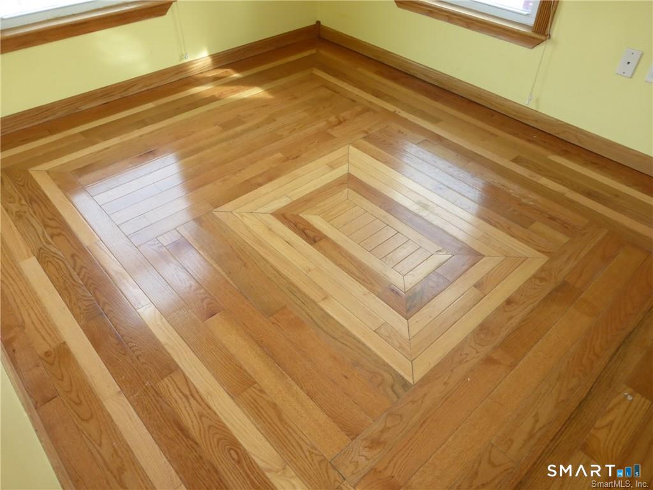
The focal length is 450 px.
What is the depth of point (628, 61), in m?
2.01
